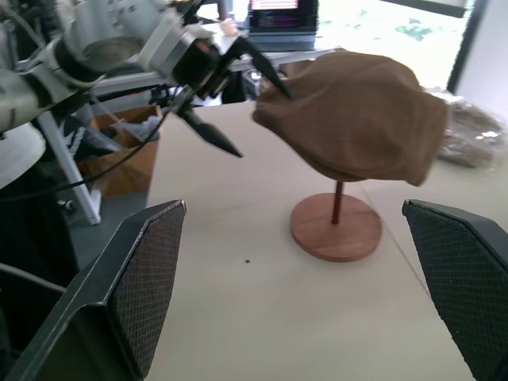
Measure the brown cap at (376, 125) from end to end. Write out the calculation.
True size ≈ 18.3 cm
Opposite edges: (286, 84), (436, 153)
Size in the image = √((436 − 286)² + (153 − 84)²) = 165 px
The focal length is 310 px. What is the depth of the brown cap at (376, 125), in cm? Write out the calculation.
Depth = focal length × true size ÷ size in the image = 310 × 18.3 ÷ 165 = 34.4 cm
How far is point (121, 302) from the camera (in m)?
0.06
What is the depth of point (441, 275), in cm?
8.3
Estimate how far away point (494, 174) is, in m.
0.57
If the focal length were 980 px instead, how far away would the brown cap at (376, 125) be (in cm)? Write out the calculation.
Depth = focal length × true size ÷ size in the image = 980 × 18.3 ÷ 165 = 108.7 cm
